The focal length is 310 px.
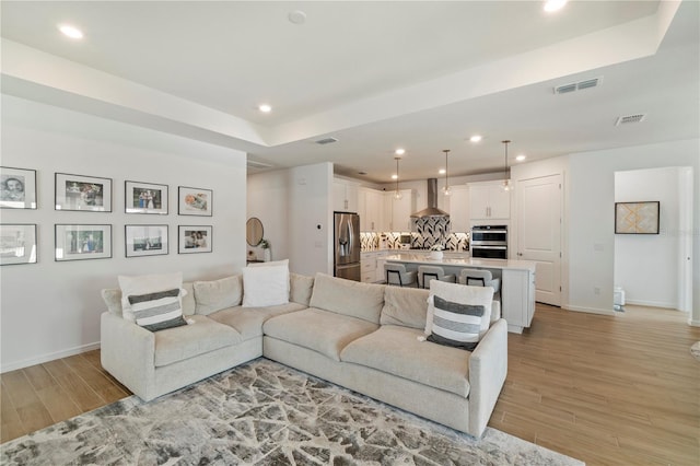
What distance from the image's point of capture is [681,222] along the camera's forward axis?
18.1 ft

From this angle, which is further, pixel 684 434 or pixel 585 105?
pixel 585 105

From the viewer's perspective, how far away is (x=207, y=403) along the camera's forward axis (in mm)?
2629

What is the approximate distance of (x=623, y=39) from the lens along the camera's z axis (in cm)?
250

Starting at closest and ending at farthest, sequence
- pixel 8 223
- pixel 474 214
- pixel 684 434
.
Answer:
pixel 684 434
pixel 8 223
pixel 474 214

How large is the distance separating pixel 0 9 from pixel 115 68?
87cm

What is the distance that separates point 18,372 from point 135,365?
5.44ft

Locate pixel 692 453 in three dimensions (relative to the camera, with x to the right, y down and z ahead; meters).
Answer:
(2.26, 1.45, 2.05)

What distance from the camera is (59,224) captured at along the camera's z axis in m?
3.54

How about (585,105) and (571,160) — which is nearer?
(585,105)

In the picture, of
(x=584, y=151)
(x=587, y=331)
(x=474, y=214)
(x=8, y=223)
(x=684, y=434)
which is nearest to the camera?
(x=684, y=434)

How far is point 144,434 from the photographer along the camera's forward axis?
223 cm

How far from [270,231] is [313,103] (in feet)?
12.2

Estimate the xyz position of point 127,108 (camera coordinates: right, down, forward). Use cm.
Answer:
(-247, -138, 346)

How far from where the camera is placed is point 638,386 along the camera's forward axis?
2922mm

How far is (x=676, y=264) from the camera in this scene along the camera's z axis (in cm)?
566

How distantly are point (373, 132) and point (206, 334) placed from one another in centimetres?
319

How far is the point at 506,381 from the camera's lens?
9.96 feet

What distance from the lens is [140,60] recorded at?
3010mm

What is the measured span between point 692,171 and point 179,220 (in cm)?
780

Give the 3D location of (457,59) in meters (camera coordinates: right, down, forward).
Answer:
(1.03, -1.66, 2.99)

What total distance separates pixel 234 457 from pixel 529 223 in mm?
6360
